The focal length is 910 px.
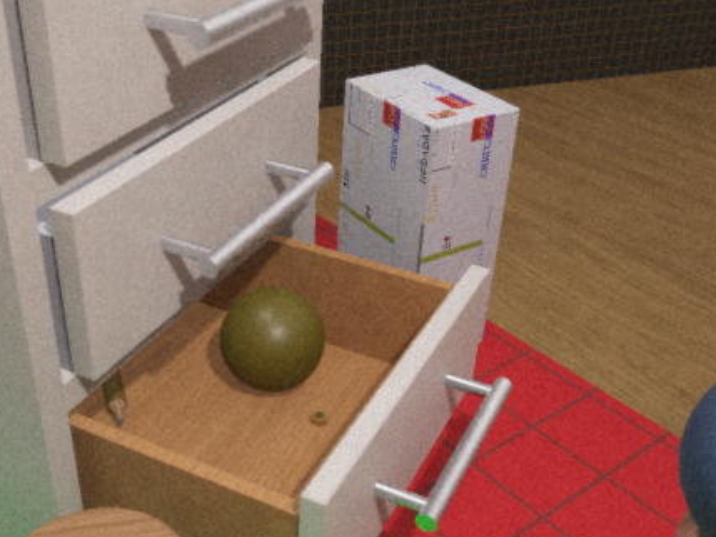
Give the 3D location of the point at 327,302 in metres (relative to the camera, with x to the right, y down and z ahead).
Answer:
(-0.020, 0.023, 0.601)

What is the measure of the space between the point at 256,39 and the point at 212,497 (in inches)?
8.88

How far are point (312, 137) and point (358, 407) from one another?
167mm

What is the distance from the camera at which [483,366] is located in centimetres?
64.3

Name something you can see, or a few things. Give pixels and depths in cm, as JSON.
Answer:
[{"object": "box", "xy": [424, 172], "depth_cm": 56.2}, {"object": "ball", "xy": [272, 339], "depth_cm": 53.0}]

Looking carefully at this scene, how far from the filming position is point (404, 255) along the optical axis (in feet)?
1.976

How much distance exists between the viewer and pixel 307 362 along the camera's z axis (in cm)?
54.3

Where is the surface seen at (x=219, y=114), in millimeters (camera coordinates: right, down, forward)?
(-69, -77, 457)

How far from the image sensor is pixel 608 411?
608 millimetres

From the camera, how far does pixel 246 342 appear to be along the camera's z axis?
53.2 cm

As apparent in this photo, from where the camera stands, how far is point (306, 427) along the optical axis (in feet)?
1.778

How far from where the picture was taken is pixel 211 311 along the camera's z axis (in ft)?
2.111

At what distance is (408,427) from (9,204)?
23.0 cm

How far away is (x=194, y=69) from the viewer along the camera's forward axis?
41.6 centimetres
